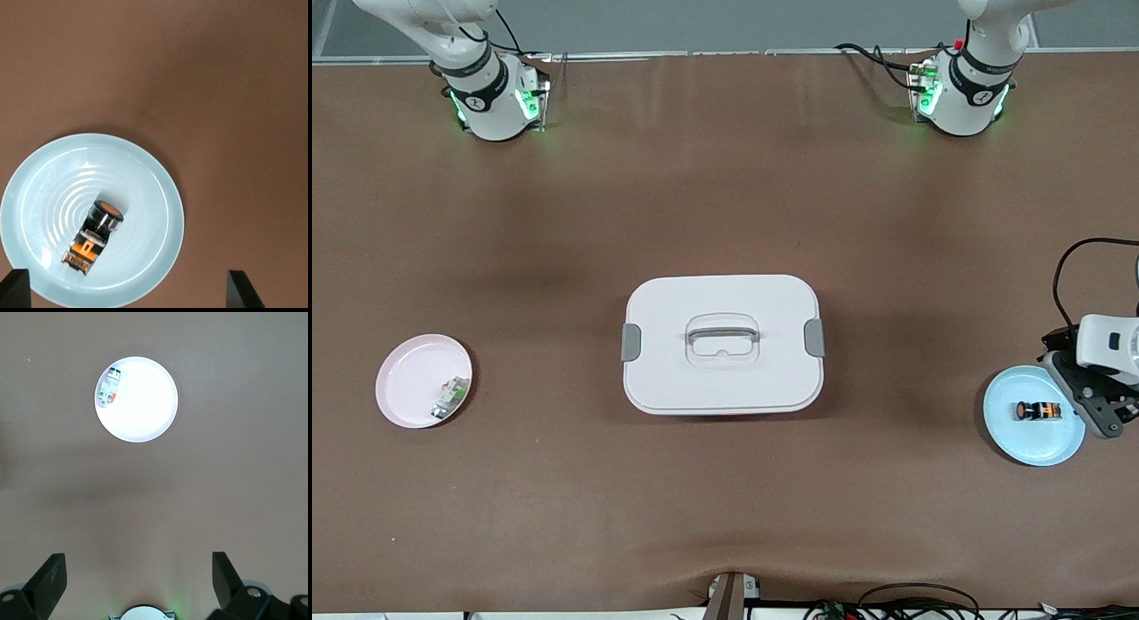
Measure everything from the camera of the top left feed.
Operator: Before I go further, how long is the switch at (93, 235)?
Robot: It measures roughly 2.7 inches.
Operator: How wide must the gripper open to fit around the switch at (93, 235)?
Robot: About 1.1 inches, judging by the image.
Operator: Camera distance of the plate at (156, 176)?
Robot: Roughly 13.3 inches.
